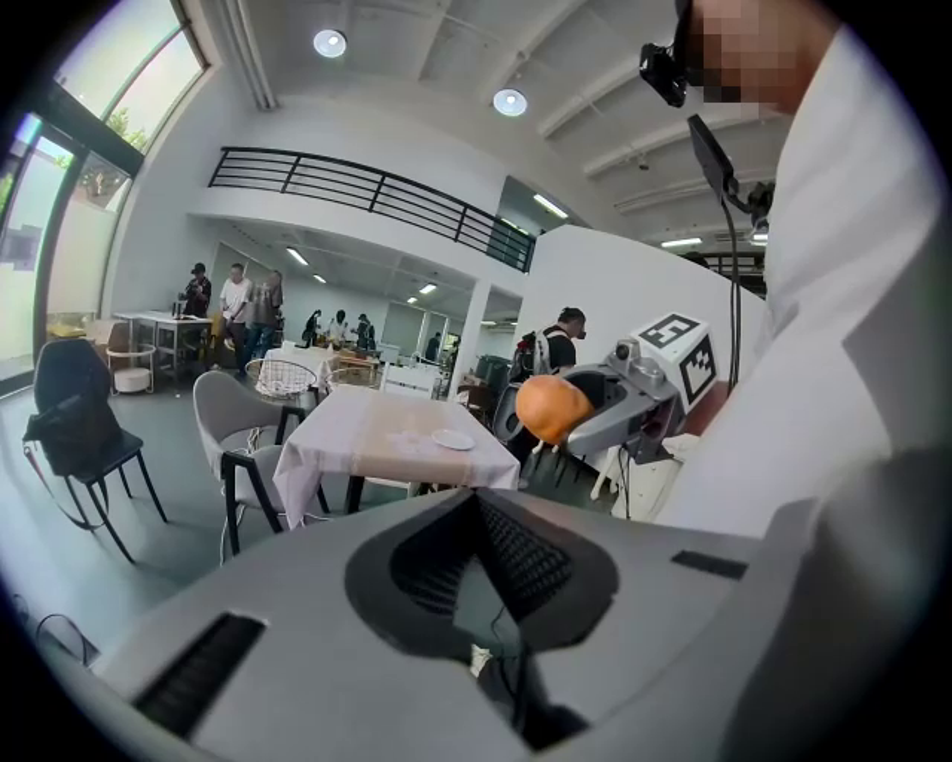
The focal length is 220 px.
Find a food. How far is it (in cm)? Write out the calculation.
Position in the image: (551, 405)
Opposite edges: (527, 428), (571, 384)
Size in pixels = √((571 − 527)² + (428 − 384)²) = 62 px
True size ≈ 5.7 cm
Distance from the camera = focal length × true size / size in pixels = 220 × 5.7 / 62 = 20.2 cm
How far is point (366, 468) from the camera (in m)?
0.538
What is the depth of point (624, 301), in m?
2.352
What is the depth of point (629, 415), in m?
0.166
